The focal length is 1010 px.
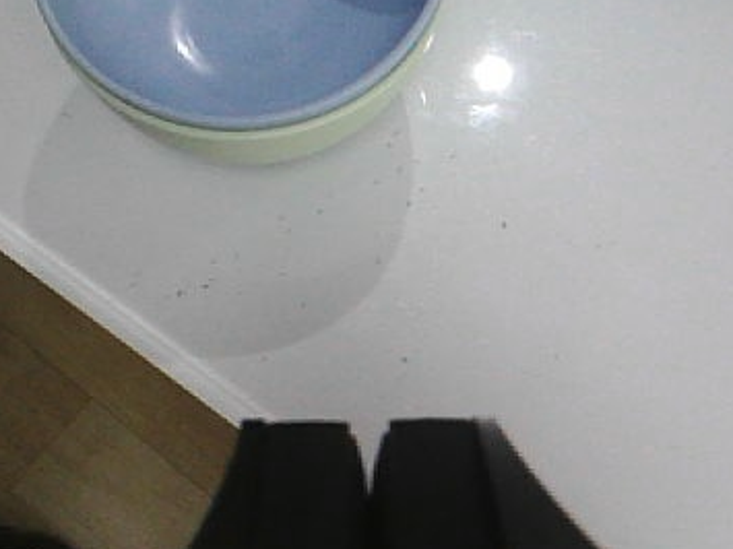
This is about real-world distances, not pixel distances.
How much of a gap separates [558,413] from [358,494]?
24.9 cm

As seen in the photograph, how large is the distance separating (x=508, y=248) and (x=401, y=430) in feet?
0.84

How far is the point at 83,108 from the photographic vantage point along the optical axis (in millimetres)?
380

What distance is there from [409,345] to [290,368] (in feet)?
0.14

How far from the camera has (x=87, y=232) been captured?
1.188 ft

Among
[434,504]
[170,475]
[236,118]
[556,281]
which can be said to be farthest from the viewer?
[170,475]

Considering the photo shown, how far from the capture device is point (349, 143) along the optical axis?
37.7 centimetres

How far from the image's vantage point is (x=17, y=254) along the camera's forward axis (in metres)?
0.36

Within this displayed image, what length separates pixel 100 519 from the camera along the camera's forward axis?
1.08 metres

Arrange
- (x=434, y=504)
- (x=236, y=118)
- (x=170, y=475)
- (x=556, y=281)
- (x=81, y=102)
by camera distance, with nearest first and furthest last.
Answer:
(x=434, y=504) → (x=236, y=118) → (x=556, y=281) → (x=81, y=102) → (x=170, y=475)

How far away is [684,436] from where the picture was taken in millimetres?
338

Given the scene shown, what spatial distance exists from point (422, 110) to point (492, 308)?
0.270 feet

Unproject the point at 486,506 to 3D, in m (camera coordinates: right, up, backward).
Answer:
(0.011, -0.022, -0.099)

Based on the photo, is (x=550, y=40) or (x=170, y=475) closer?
(x=550, y=40)

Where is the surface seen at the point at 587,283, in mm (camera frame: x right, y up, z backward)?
(77, -3, -356)

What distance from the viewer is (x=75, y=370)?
114.0cm

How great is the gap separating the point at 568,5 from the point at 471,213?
3.96 inches

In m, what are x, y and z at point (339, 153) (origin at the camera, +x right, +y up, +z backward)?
(-0.010, 0.045, -0.375)

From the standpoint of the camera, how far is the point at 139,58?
0.35 meters

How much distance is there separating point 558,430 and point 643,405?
3.0cm

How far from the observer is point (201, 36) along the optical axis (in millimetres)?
373
